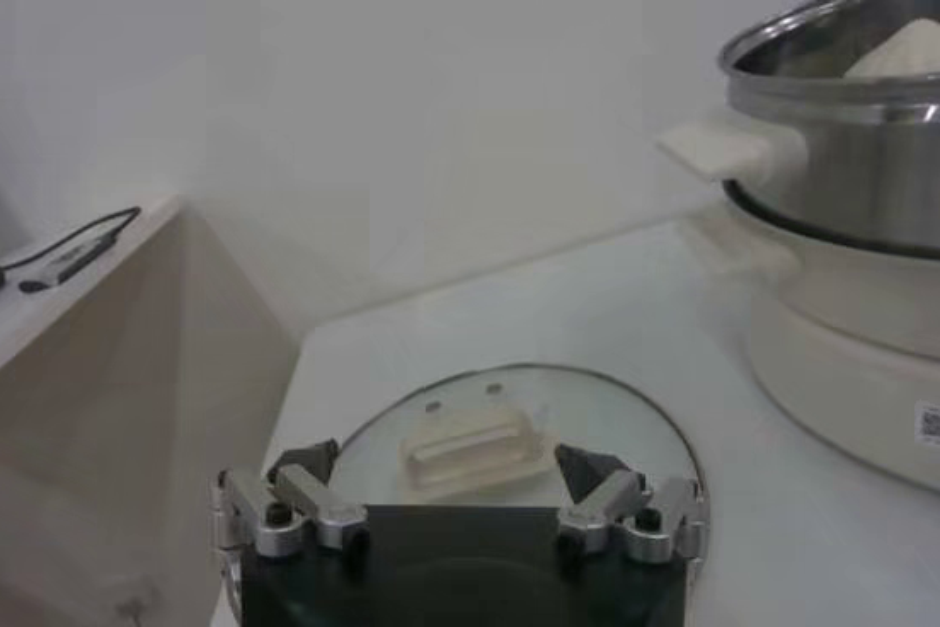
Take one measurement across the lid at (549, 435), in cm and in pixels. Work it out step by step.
Physical span ≈ 26.4 cm
Edge pixels: (357, 432), (684, 438)
Span in the image = √((684 - 357)² + (438 - 432)²) = 327 px
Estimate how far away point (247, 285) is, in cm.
69.7
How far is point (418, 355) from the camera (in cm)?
57.9
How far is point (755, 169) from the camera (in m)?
0.268
